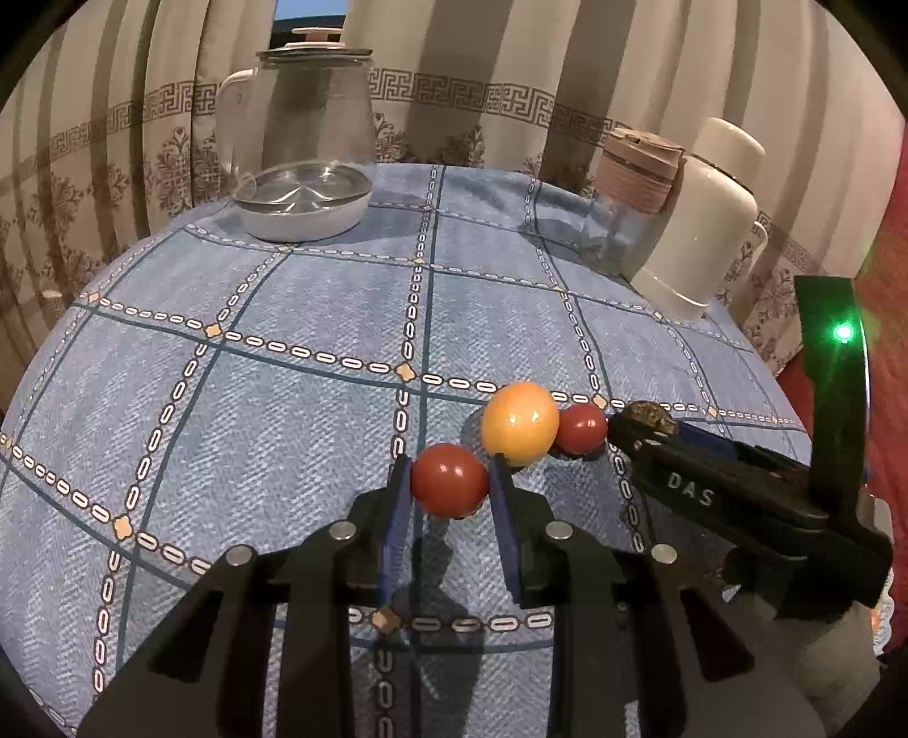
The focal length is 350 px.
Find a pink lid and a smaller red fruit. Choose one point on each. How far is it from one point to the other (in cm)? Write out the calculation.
Pink lid: pixel (630, 188), depth ≈ 28.5 cm
Smaller red fruit: pixel (580, 427), depth ≈ 17.2 cm
Difference across the image ≈ 24.6 cm
Depth difference = 28.5 - 17.2 = 11.3 cm
Distance = sqrt(difference across the image^2 + depth difference^2) = sqrt(24.6^2 + 11.3^2) = 27.1 cm
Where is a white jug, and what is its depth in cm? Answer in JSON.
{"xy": [704, 216], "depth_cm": 27.0}
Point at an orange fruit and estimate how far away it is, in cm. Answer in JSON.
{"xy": [520, 422], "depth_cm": 15.6}
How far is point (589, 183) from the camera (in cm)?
43.4
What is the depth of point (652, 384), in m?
0.238
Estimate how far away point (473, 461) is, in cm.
11.7
